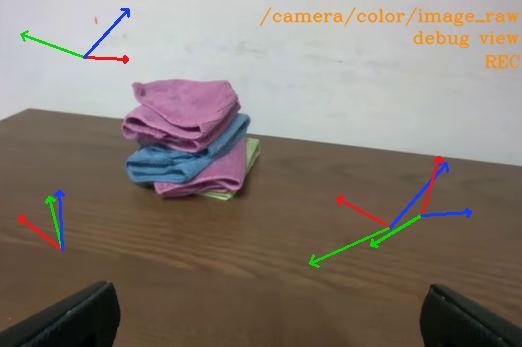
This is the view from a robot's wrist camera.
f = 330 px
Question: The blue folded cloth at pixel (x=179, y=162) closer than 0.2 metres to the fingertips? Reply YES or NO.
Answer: NO.

